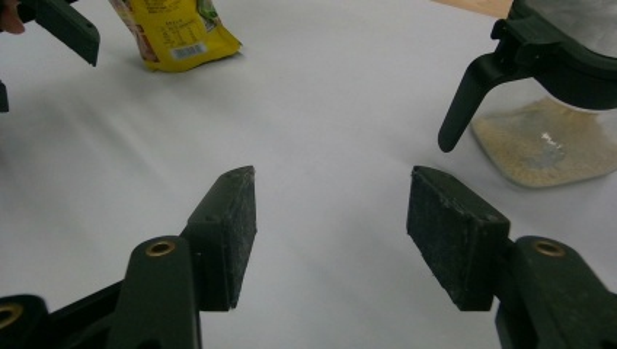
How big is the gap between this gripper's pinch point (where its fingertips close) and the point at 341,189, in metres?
0.095

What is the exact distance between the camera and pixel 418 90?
25.6cm

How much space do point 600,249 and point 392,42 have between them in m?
0.226

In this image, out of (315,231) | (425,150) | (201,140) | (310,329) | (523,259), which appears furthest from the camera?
(201,140)

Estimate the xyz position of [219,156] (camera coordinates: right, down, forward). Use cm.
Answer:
(-6.7, -1.3, 23.8)

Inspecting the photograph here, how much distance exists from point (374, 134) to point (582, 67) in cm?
12.2

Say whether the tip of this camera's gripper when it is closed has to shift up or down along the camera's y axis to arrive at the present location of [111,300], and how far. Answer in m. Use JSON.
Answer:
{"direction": "down", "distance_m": 0.019}

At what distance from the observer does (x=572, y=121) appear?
21.5cm

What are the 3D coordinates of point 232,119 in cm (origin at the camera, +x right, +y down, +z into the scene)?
(-6.3, -4.5, 26.1)

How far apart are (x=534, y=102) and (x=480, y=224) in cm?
21.9

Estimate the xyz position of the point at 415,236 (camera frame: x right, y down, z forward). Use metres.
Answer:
(0.033, 0.019, 0.098)

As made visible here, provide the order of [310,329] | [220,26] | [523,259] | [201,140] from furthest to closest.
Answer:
1. [220,26]
2. [201,140]
3. [310,329]
4. [523,259]

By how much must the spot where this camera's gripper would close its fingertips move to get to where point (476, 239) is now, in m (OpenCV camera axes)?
(0.029, 0.008, -0.042)

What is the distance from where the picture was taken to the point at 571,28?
13.9 cm

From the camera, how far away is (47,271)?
0.647 feet

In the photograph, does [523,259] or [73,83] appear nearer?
[523,259]

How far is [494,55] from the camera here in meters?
0.156

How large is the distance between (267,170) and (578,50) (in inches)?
6.96

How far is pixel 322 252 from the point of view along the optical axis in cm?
18.3

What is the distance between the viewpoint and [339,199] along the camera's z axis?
20.2 cm

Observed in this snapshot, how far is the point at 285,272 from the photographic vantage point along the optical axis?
17.8 cm

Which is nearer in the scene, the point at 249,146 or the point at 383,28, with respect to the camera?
the point at 249,146

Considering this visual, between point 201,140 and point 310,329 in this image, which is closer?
point 310,329

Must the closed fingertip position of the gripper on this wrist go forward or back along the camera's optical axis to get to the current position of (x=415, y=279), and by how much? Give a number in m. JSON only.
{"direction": "forward", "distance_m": 0.055}

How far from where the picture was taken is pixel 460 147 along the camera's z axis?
0.217 m

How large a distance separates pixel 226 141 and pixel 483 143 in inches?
7.32

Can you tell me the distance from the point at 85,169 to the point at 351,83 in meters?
0.226
